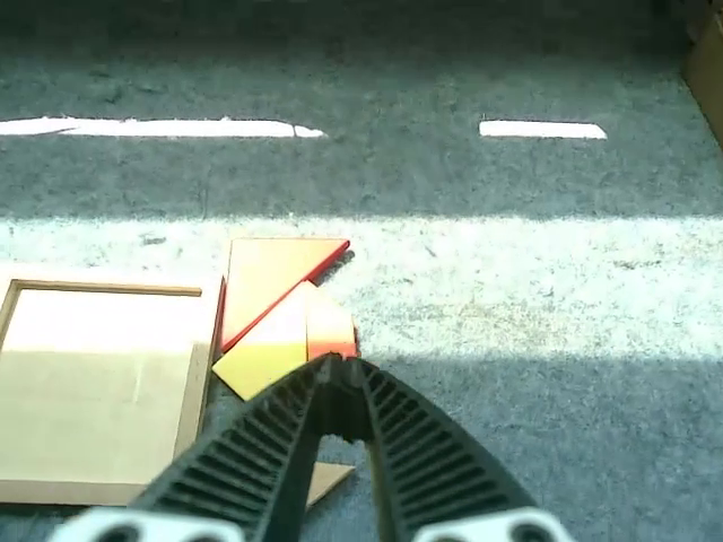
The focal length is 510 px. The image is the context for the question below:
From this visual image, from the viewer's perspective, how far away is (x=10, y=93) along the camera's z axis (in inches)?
13.70

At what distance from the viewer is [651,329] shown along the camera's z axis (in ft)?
0.961

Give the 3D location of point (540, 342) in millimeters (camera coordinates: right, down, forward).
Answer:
(93, 40, 285)

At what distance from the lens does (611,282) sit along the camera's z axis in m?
0.306

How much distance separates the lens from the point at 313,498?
23.8 centimetres

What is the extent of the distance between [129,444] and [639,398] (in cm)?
26.2

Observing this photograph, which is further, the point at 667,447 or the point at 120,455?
the point at 667,447

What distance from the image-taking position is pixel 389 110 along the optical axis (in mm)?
360

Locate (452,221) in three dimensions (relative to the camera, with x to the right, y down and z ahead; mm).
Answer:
(49, -31, 319)

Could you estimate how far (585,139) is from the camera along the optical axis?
35.8cm

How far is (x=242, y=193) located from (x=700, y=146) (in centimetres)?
31.8

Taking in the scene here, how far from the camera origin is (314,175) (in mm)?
329

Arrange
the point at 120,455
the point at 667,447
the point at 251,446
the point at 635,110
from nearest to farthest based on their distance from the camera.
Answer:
the point at 251,446
the point at 120,455
the point at 667,447
the point at 635,110

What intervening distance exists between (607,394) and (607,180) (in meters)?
0.147

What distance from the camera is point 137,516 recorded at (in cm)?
7.2

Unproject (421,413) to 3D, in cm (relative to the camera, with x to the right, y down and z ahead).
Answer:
(1.0, 2.9, 10.4)

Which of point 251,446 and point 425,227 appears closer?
point 251,446

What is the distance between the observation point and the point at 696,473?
258 mm

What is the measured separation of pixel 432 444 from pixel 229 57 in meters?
0.359

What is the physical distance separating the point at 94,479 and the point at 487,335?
20.8cm

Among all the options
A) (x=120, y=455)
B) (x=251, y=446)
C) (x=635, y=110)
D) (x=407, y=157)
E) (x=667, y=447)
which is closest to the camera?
(x=251, y=446)

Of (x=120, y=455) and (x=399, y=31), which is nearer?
(x=120, y=455)

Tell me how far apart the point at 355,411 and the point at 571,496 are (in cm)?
18.6
